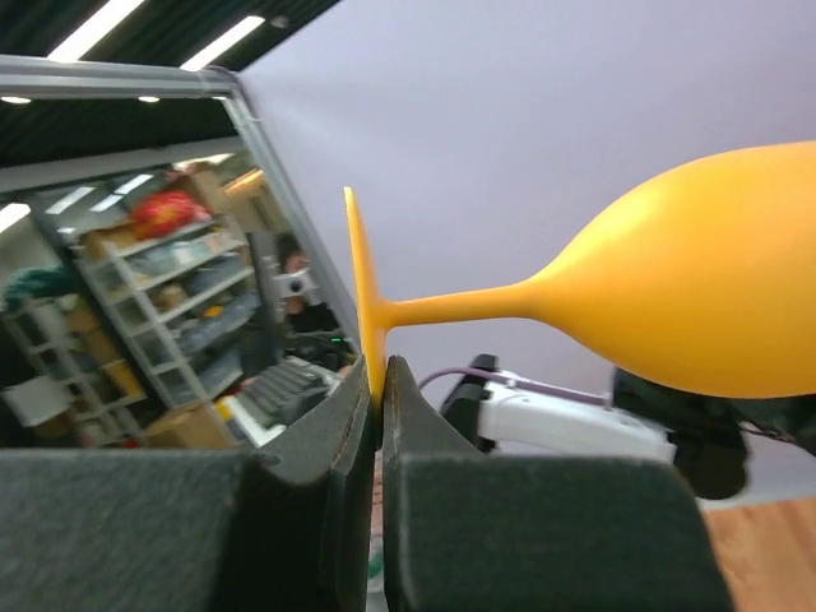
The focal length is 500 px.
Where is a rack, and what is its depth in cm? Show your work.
Pixel: (106, 423)
Opposite edges: (30, 300), (124, 441)
Size in the image = √((124 - 30)² + (441 - 300)²) = 169 px
Actual size ≈ 139.8 cm
Depth = focal length · actual size / size in the image = 500 · 139.8 / 169 = 413.6 cm
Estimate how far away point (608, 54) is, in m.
0.642
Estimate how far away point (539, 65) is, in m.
0.673
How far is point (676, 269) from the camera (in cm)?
13.1
